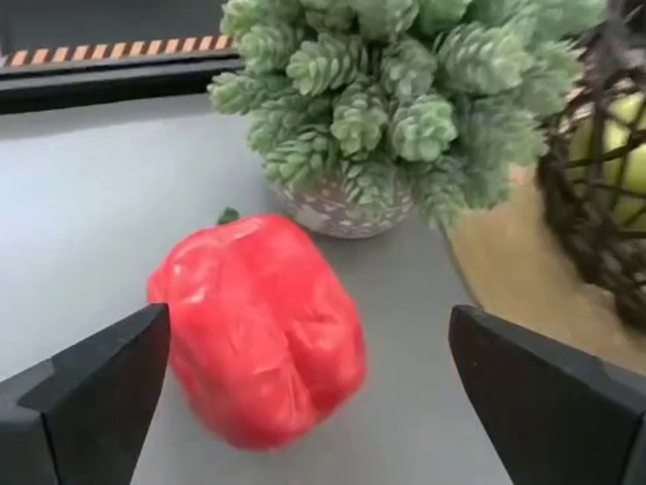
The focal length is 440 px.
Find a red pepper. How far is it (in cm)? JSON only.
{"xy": [257, 330], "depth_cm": 14.3}
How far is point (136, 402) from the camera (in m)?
0.09
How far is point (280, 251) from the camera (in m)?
0.16
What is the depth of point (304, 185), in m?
0.17
